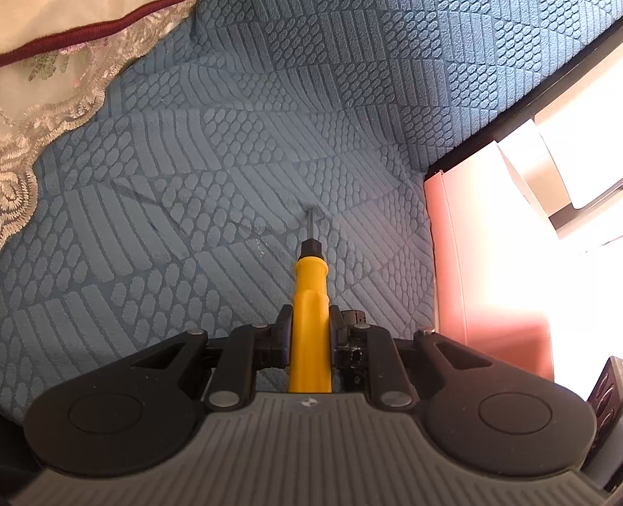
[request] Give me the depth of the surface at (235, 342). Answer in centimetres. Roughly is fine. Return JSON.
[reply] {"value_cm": 9}
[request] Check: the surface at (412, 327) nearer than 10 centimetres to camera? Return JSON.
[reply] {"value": false}
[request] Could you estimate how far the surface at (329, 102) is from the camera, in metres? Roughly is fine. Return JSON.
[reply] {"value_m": 0.31}
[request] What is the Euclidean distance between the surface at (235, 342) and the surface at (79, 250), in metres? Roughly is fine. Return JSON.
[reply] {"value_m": 0.11}
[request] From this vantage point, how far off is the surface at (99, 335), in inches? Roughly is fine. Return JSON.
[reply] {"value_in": 5}
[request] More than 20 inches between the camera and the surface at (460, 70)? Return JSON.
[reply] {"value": false}
